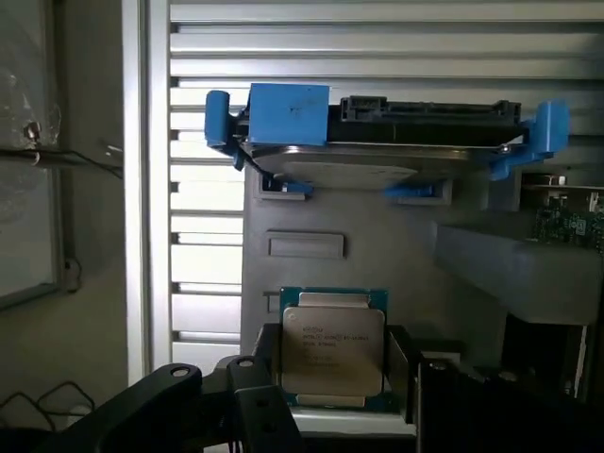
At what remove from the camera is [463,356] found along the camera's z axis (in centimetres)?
27.4

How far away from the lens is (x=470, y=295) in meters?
0.272

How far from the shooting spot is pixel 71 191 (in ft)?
3.722

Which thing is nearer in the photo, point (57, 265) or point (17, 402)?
point (57, 265)

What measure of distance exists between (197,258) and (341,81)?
174mm

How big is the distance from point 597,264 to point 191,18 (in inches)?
11.65

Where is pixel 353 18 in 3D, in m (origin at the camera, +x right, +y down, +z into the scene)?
(0.038, -0.156, 0.271)

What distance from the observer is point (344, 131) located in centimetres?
12.6

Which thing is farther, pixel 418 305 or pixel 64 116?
pixel 64 116

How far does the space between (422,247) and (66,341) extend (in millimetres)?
1283

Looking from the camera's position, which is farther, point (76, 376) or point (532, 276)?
point (76, 376)

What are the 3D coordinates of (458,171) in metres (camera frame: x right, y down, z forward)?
(0.071, -0.027, 0.166)

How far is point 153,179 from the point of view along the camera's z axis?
290mm

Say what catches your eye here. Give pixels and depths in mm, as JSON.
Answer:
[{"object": "memory stick", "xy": [567, 223], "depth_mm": 215}, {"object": "cpu", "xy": [331, 352], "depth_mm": 139}, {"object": "grey holder", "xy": [395, 254], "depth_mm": 275}, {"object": "hard drive", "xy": [377, 142], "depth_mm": 126}]

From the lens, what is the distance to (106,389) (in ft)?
3.894

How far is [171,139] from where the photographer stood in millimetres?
288

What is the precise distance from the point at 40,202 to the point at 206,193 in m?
0.982

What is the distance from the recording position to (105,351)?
117.2 centimetres
